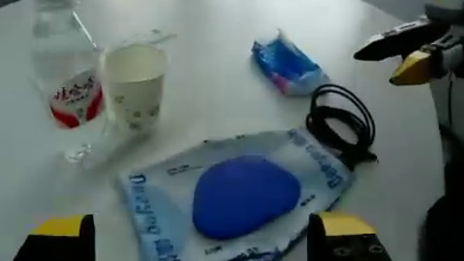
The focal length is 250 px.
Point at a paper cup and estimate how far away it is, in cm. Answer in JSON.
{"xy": [133, 68], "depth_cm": 25.0}
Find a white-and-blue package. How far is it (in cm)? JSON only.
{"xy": [175, 254], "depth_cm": 16.6}
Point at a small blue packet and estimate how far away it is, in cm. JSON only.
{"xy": [287, 66], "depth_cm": 39.3}
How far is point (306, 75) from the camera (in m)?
0.36
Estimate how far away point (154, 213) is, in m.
0.19
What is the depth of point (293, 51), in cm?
40.5
